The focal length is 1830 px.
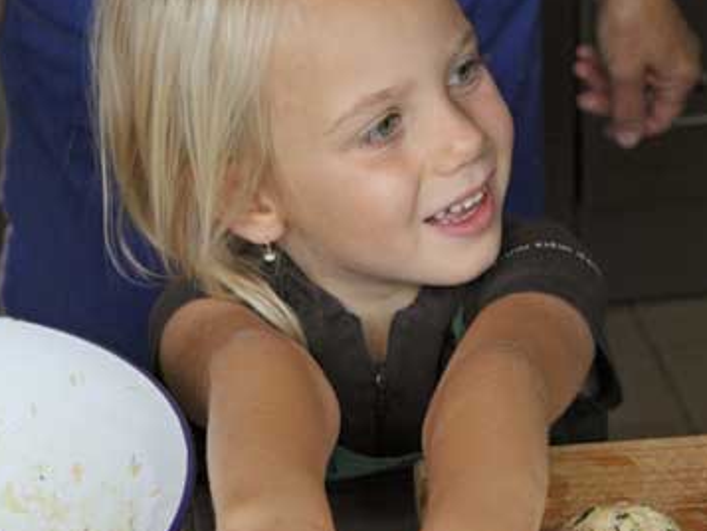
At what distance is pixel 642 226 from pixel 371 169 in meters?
2.14

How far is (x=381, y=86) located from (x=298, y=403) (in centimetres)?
25

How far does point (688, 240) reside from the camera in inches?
135

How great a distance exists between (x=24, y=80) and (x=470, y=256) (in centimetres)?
57

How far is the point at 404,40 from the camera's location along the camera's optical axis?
1315 millimetres

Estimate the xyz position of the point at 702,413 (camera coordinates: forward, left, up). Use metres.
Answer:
(3.07, -0.59, -0.25)

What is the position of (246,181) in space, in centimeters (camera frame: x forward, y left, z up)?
(138, 8, 6)

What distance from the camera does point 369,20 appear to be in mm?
1312

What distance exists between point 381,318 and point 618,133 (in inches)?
16.5

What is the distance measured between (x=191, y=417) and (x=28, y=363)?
0.17 m

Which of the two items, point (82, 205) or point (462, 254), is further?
point (82, 205)

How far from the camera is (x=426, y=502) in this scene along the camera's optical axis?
1.11 m

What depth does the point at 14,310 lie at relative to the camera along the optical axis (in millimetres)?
1797

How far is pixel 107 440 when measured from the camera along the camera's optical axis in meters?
1.13

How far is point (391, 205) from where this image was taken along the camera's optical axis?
133 cm

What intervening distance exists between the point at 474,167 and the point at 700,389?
1.91 m

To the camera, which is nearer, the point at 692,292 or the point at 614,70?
the point at 614,70

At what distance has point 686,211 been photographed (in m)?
3.39

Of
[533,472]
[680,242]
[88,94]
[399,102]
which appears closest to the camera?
[533,472]

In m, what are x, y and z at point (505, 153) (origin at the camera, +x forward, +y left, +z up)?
(1.40, -0.12, 0.09)

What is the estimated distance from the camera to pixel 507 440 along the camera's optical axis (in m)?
1.11

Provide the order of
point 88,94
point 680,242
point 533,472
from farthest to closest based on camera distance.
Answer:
1. point 680,242
2. point 88,94
3. point 533,472

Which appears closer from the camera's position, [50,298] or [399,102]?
[399,102]
